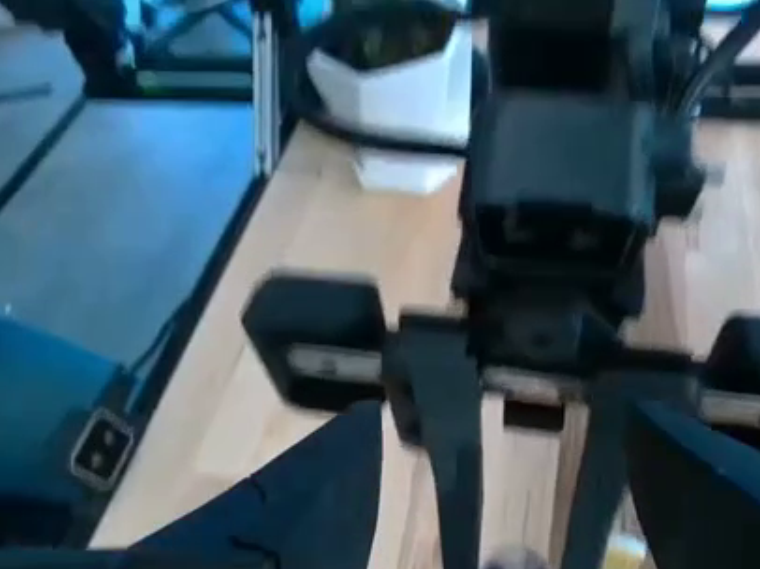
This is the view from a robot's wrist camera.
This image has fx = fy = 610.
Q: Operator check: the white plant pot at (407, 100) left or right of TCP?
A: Left
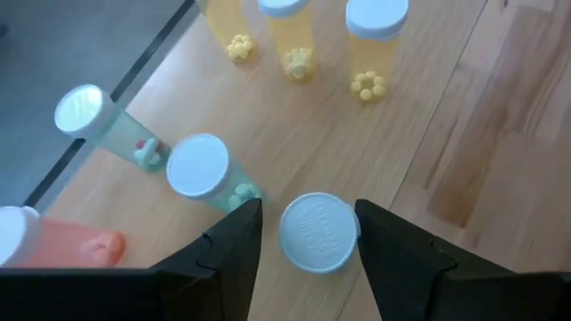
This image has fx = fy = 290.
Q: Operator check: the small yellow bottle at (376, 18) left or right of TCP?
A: Right
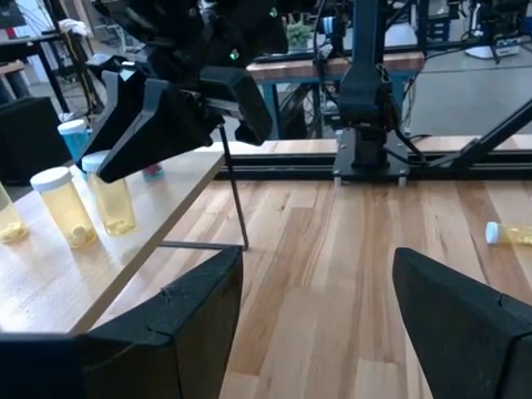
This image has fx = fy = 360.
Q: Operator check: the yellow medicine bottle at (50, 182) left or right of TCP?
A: Left
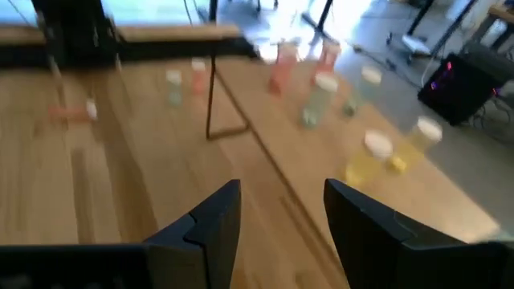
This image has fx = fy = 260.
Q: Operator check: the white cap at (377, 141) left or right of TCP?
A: Right
